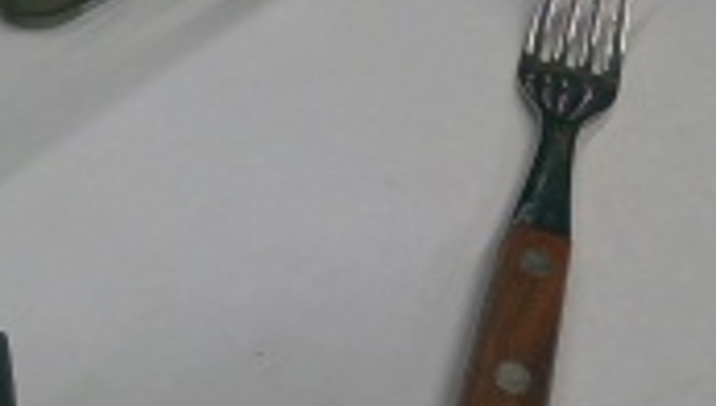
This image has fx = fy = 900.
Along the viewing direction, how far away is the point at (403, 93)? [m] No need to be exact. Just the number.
0.21
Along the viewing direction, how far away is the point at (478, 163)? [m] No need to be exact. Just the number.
0.20
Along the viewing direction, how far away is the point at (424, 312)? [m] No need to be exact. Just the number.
0.17
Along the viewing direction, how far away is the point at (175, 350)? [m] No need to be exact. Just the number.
0.16
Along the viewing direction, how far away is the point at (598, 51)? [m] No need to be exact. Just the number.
0.23
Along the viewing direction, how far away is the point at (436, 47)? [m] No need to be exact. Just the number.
0.23
